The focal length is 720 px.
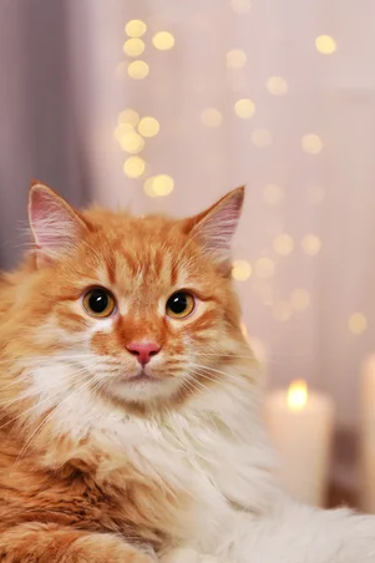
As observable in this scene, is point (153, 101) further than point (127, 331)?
Yes

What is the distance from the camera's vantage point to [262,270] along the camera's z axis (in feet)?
7.24

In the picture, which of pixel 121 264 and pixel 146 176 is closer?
pixel 121 264

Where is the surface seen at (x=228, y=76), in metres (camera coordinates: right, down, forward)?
(0.12, -0.62, 2.17)

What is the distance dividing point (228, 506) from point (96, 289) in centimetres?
44

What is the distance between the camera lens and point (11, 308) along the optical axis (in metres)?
1.21

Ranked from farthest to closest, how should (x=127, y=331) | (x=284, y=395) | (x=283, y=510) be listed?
(x=284, y=395)
(x=283, y=510)
(x=127, y=331)

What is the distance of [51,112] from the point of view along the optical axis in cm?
254

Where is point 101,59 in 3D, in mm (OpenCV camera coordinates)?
(-270, -699, 2269)

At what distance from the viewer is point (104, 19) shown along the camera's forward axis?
2.25 metres

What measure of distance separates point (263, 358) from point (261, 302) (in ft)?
1.05

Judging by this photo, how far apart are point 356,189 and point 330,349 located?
49cm

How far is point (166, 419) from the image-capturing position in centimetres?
120

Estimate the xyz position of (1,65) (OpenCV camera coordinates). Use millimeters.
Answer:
(-646, -752, 2506)

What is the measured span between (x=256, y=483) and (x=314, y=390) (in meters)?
0.99

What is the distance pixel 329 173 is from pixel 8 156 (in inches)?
44.4

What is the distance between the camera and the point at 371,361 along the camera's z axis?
6.47 ft

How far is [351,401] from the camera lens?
2210 mm

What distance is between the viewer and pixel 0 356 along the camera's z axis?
46.6 inches

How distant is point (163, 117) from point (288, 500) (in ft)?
4.28

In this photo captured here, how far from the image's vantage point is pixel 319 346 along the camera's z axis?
2.21 metres

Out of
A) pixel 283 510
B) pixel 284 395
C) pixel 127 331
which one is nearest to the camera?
pixel 127 331

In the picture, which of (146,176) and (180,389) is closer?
(180,389)
